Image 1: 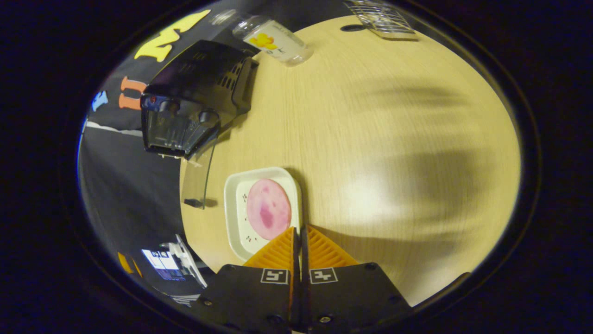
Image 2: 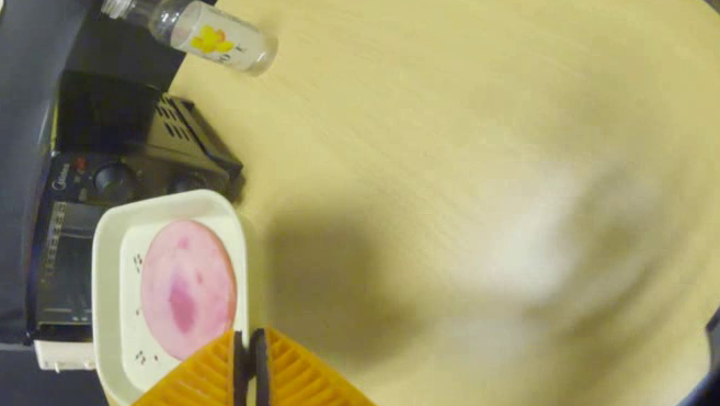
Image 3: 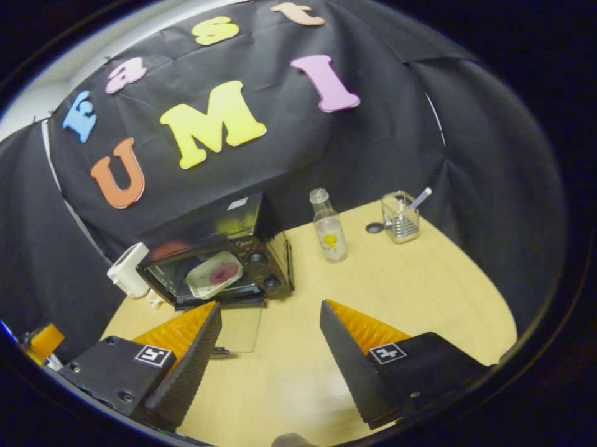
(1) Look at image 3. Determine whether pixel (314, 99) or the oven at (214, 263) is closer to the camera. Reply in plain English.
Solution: The oven at (214, 263) is nearer the lens.
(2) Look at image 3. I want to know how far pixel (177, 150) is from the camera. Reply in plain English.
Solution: The depth is 60.1 cm.
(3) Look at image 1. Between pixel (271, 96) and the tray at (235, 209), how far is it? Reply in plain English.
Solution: Approximately 21.5 cm.
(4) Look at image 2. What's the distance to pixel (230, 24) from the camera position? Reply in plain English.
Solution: Roughly 29.3 cm.
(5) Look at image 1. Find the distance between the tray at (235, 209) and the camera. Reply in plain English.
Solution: Estimated at 21.3 cm.
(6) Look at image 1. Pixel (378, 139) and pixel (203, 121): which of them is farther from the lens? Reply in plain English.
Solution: Pixel (203, 121) sits farther back.
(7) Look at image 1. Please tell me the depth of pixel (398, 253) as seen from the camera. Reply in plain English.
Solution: The camera is 8.7 cm from pixel (398, 253).
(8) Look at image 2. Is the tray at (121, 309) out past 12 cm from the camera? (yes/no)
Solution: yes
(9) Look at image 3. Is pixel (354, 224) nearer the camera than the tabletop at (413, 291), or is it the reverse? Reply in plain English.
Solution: Should be the tabletop at (413, 291).
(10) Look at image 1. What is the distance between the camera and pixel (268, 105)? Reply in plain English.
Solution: Around 21.1 cm.
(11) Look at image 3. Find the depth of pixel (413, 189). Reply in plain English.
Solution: Estimated at 73.2 cm.
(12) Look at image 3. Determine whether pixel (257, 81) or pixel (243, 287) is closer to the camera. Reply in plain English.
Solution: The closer one is pixel (243, 287).
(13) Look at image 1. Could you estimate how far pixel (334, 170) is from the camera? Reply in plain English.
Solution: I'd estimate 13.8 cm.
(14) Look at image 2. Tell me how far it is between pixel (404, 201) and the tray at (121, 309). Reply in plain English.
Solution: About 21.5 cm.
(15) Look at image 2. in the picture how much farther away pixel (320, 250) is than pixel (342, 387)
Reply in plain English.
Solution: 18.7 cm farther.
